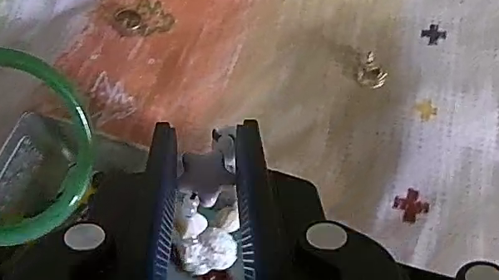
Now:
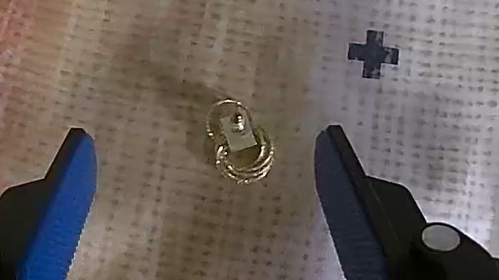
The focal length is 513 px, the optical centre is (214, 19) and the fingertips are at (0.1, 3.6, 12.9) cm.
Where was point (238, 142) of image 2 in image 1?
[368, 68]
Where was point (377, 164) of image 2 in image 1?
[437, 82]
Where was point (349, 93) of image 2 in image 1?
[422, 51]
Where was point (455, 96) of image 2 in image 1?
[475, 54]
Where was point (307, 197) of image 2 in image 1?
[403, 94]
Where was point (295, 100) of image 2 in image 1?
[395, 53]
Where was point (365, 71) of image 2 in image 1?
[429, 42]
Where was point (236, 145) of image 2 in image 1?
[368, 70]
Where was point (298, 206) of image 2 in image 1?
[399, 98]
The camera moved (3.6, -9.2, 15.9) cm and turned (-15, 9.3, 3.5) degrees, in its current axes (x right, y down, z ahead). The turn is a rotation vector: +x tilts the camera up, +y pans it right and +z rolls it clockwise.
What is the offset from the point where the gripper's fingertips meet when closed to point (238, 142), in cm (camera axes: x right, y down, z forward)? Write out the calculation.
In image 1: (368, 68)
Lens distortion: small
Without the rotation = (368, 68) rotated by (15, -9.3, -3.5) degrees = (280, -74)
Shift in y = -74 − 142 = -216 px
Pixels from centre = -74 − 19 = -93 px
Depth = (focal length × move down − pixels from centre × move ahead) / shift = (513 × (-9.2) − (-93) × 15.9) / (-216) = (-4719.6 − (-1478.7)) / (-216) = -3240.9 / (-216) = 15.0 cm
Right of the camera = (x − centre x) × depth / focal length = (238 − 214) × 15.0 / 513 = 0.7 cm
Down from the camera = (y − centre y) × depth / focal length = (142 − 19) × 15.0 / 513 = 3.6 cm
From the fingertips = (right, down, depth) − fingertips = (0.7, 3.6, 15.0) − (0.1, 3.6, 12.9) = (0.6, 0.0, 2.1) cm
If I closed now, would that point be between the fingertips? no
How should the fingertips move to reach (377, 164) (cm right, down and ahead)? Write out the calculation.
In image 1: (437, 82)
Lens distortion: large, but it has little effect on this depth
Without the rotation = (437, 82) rotated by (15, -9.3, -3.5) degrees = (344, -64)
Shift in y = -64 − 164 = -228 px
Pixels from centre = -64 − 19 = -83 px
Depth = (focal length × move down − pixels from centre × move ahead) / shift = (513 × (-9.2) − (-83) × 15.9) / (-228) = (-4719.6 − (-1319.7)) / (-228) = -3399.9 / (-228) = 14.9 cm
Right of the camera ≈ 5.1 cm
Down from the camera ≈ 4.5 cm
From the fingertips = (right, down, depth) − fingertips = (5.1, 4.5, 14.9) − (0.1, 3.6, 12.9) = (5.0, 0.9, 2.0) cm
If I closed now, would that point be between the fingertips? no
